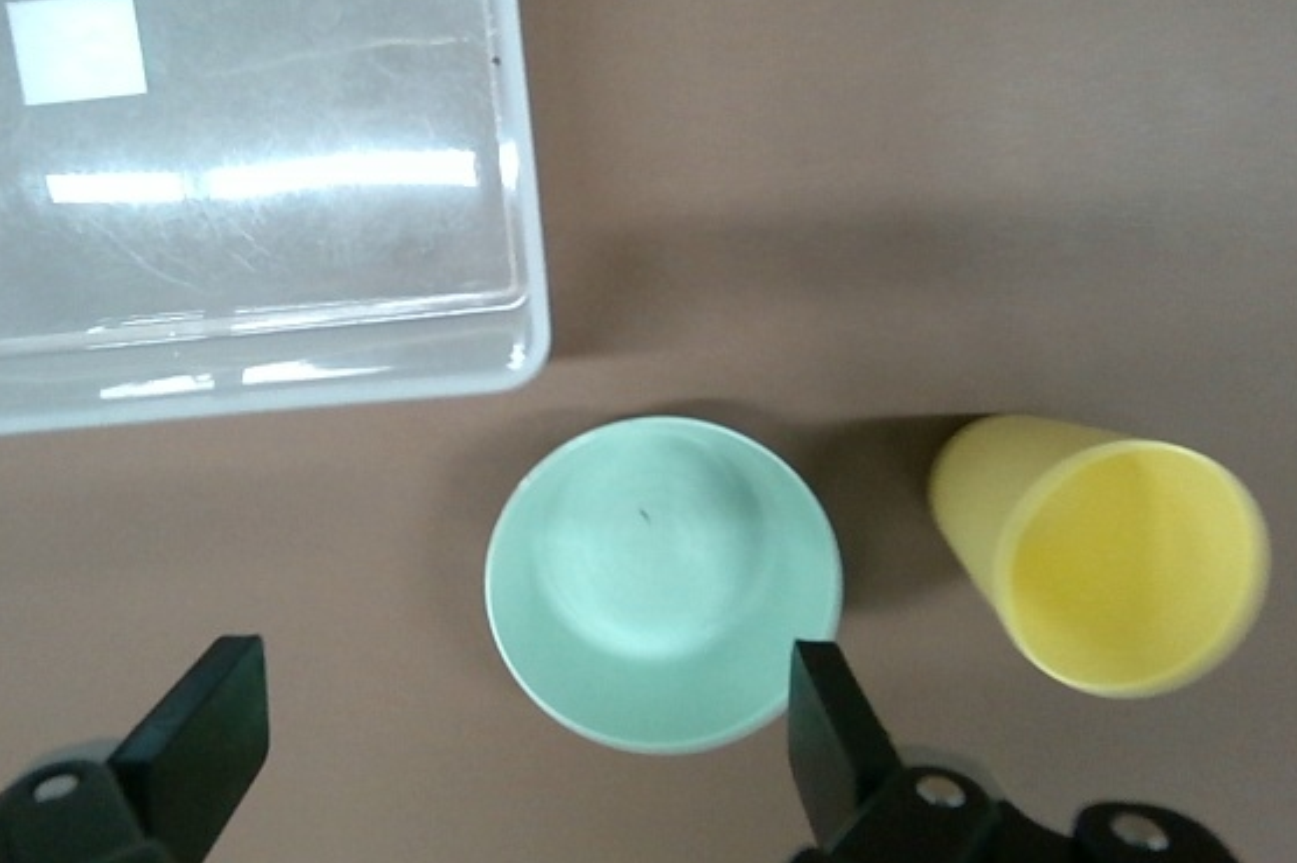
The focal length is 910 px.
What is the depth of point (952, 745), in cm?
35.6
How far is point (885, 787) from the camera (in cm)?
10.7
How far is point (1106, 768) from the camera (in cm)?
35.7
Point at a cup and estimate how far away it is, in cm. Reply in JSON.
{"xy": [1118, 553], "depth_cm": 31.2}
